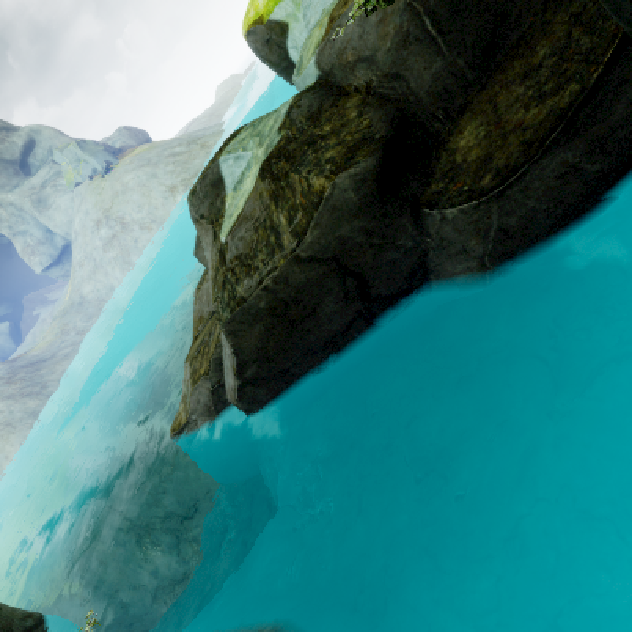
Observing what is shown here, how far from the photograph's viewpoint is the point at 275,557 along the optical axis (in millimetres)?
4936

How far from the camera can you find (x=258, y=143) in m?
6.27

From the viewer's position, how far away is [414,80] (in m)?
4.80

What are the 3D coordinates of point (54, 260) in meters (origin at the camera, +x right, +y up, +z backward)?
(-29.48, 6.01, -58.96)

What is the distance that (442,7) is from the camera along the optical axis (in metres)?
4.33

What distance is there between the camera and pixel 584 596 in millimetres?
2640

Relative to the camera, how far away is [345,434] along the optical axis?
5.41 m

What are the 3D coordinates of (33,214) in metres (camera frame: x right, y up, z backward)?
(-30.14, 10.56, -56.48)

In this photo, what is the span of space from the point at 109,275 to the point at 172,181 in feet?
33.7

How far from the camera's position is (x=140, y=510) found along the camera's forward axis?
2516 centimetres

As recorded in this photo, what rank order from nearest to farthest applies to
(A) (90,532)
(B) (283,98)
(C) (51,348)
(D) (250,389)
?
(D) (250,389), (A) (90,532), (B) (283,98), (C) (51,348)

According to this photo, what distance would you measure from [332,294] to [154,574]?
2394cm

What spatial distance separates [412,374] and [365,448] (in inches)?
35.3

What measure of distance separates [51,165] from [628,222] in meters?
63.0

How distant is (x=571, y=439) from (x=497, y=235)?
5.50ft

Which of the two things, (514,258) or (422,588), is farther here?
(514,258)

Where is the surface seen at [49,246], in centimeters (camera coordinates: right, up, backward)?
(-2985, 756, -5881)

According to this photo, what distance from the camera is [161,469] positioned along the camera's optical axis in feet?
86.9

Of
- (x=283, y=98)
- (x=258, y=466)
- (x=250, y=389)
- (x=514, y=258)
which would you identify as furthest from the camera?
(x=283, y=98)

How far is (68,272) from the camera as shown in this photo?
60.7 meters

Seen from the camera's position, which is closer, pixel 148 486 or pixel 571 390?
pixel 571 390

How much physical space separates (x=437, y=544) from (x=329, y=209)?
2.96 meters

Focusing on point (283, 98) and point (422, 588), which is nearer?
point (422, 588)
